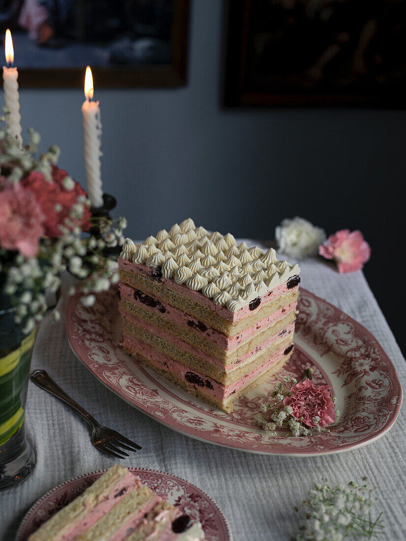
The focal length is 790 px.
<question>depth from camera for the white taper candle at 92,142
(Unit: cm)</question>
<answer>82</answer>
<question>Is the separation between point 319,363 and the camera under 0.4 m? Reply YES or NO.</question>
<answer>NO</answer>
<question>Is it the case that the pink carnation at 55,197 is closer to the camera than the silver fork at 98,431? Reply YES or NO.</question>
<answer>YES</answer>
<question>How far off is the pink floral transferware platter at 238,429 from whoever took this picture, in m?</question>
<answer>0.75</answer>
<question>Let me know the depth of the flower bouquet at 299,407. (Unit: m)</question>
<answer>0.75</answer>
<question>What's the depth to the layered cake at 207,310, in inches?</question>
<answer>30</answer>
